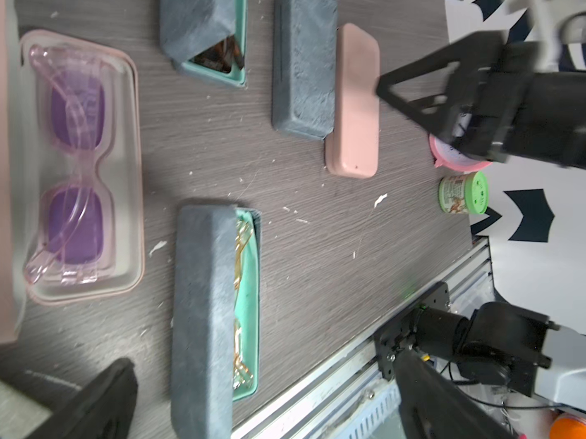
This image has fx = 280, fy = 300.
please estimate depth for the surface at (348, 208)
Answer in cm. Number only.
37.1
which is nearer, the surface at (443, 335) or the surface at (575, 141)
surface at (575, 141)
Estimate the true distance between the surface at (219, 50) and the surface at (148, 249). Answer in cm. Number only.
16.9
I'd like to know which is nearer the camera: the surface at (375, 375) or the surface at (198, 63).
surface at (198, 63)
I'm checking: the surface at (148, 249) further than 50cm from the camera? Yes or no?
no
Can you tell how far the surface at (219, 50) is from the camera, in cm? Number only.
23.3
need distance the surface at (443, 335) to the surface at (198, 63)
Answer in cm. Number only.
42.8
